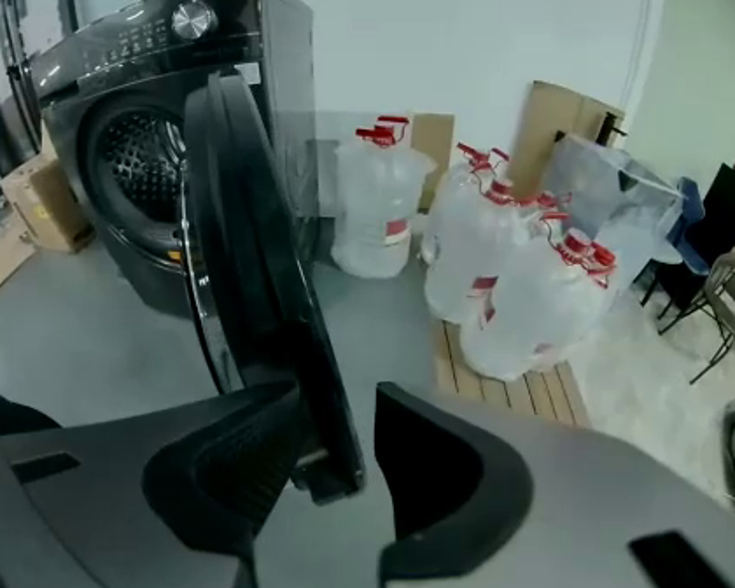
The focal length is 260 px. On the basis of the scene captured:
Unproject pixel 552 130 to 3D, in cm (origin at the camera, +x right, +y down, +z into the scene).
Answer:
(88.3, -72.0, 96.1)

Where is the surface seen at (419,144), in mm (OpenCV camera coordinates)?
(239, -647, 1035)

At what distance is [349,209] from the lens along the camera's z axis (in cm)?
79.9

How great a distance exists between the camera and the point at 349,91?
88.1 cm

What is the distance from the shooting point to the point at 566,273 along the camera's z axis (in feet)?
1.727

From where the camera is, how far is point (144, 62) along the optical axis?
0.219 m

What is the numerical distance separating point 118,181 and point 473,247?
981mm

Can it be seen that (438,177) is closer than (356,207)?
No

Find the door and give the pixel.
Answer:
[251, 238]

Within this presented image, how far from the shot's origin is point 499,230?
0.662 meters

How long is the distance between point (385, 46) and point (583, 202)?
1006mm

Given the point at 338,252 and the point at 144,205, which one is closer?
the point at 144,205

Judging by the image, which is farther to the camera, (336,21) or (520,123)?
(520,123)

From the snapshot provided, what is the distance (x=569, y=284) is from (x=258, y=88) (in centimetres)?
71.5

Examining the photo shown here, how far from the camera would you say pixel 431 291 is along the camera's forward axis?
906 millimetres

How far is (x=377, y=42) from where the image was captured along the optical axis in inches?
29.11

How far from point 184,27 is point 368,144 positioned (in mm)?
527

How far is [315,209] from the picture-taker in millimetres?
921
